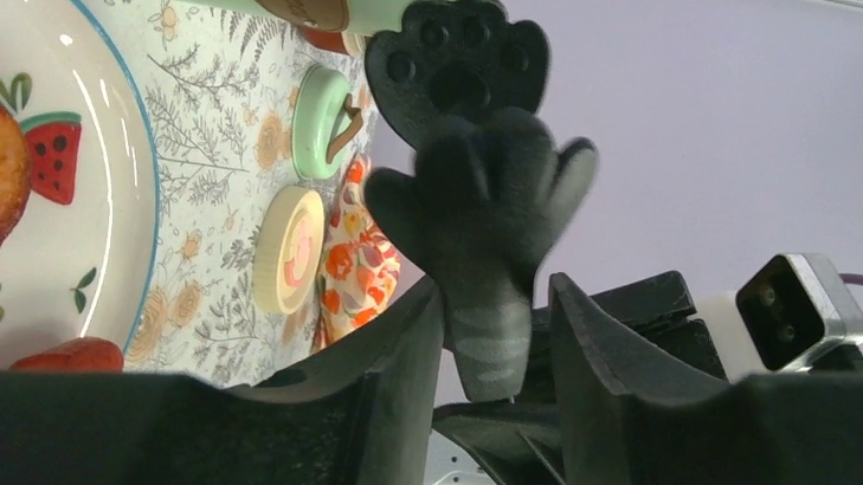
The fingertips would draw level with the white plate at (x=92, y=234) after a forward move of 49mm.
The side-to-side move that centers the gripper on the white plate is 173mm to the left.
